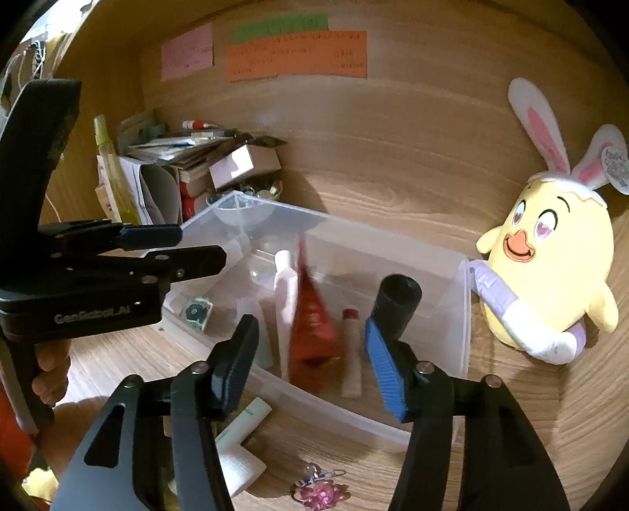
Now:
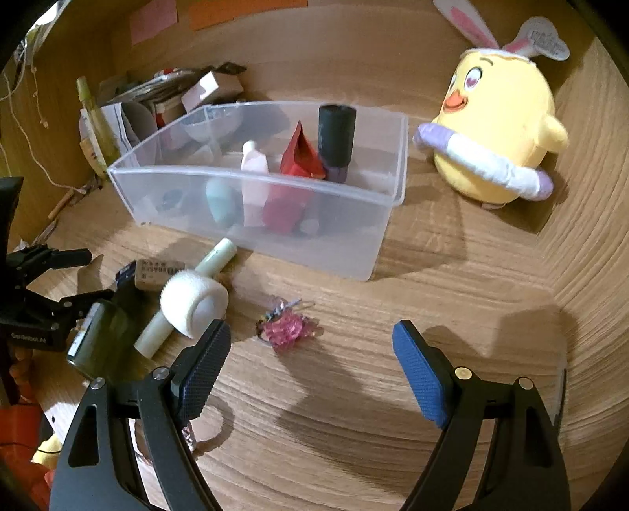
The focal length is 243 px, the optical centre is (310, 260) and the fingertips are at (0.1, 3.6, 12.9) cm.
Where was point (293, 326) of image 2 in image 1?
[325, 493]
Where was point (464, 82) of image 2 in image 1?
[534, 226]
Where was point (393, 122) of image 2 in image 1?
[451, 261]
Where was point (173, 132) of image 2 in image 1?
[203, 218]
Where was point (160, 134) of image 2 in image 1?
[189, 225]
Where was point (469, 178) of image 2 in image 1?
[512, 339]
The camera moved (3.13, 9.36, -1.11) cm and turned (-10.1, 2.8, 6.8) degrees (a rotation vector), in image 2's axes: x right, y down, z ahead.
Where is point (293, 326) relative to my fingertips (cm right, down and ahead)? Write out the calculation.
Match in image 1: (325, 493)
Lens distortion: too large to triangulate
Depth by eye ≈ 14.4 cm
Right of the camera = (x - centre x) · depth / focal length = (293 - 310) · 14.4 / 243 = -1.0 cm
Down from the camera = (y - centre y) · depth / focal length = (326 - 260) · 14.4 / 243 = 3.9 cm
From the fingertips = (right, down, depth) - fingertips = (-1.0, 3.9, 14.4) - (0.1, 3.6, 12.9) = (-1.1, 0.3, 1.5) cm
Between the fingers? maybe
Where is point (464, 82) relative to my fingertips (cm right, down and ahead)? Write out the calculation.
Match in image 1: (534, 226)
Lens distortion: too large to triangulate
Depth by eye ≈ 14.9 cm
Right of the camera ≈ 14.8 cm
Down from the camera ≈ -17.1 cm
From the fingertips = (right, down, depth) - fingertips = (14.8, -17.1, 14.9) - (0.1, 3.6, 12.9) = (14.7, -20.7, 2.0) cm
Between the fingers? no
